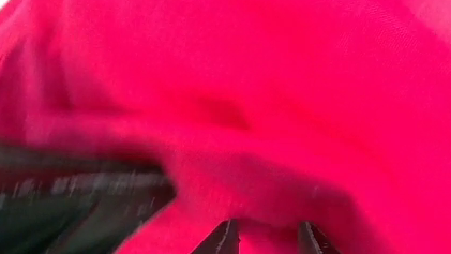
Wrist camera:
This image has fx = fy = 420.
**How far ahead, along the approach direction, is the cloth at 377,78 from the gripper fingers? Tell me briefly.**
0.04 m more.

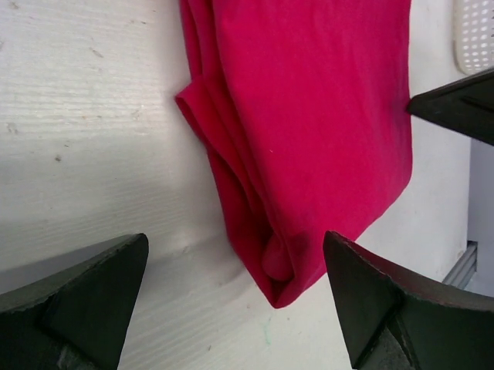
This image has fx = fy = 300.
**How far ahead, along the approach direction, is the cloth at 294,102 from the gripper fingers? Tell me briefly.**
0.06 m more.

